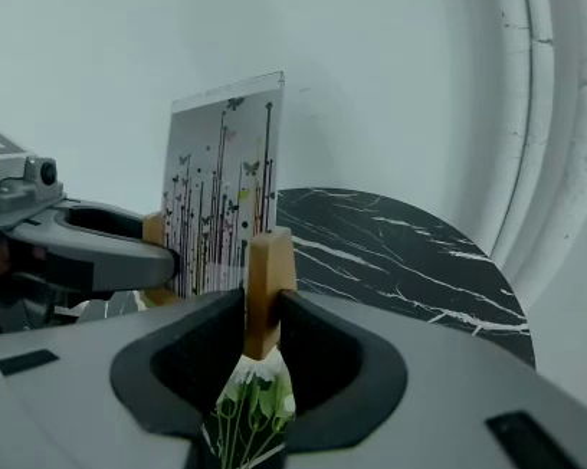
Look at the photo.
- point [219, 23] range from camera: 368 mm
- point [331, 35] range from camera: 418 mm
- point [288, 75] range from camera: 474 mm
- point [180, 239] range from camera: 129 mm
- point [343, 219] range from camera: 509 mm
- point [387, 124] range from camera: 574 mm
